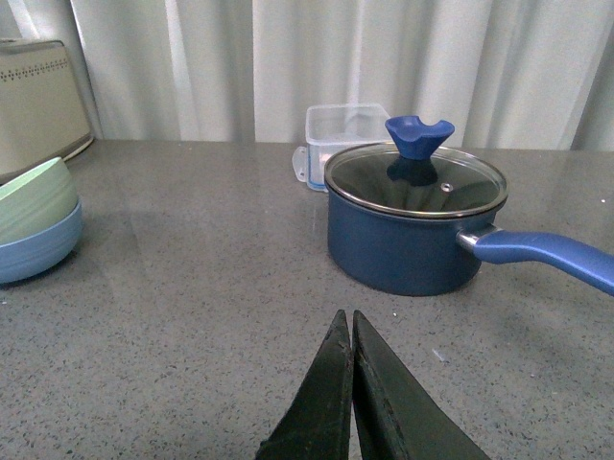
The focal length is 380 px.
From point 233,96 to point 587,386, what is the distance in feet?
2.115

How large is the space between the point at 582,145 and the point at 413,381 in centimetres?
82.0

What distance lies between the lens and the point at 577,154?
2.145 feet

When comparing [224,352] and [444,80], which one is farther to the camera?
[444,80]

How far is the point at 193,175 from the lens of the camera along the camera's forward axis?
22.79 inches

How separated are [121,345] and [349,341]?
0.259 metres

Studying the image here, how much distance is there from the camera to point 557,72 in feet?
2.016

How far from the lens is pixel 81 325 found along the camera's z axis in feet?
1.006

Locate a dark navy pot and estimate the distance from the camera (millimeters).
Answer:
[414, 225], 289 millimeters

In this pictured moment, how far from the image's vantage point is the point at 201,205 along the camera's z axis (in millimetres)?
493

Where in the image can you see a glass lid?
(414, 178)

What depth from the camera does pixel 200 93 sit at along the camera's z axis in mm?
671

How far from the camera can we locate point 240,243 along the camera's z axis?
41.1 centimetres

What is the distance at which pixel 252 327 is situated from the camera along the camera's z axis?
30.4 centimetres

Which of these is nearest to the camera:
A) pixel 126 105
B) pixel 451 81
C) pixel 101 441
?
pixel 101 441

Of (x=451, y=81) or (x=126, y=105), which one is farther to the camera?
(x=126, y=105)

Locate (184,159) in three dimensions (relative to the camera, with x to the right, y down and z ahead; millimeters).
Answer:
(-205, -126, 638)

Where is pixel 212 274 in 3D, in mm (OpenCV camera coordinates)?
(-91, 38, 365)

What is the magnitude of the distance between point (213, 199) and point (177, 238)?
3.93 inches
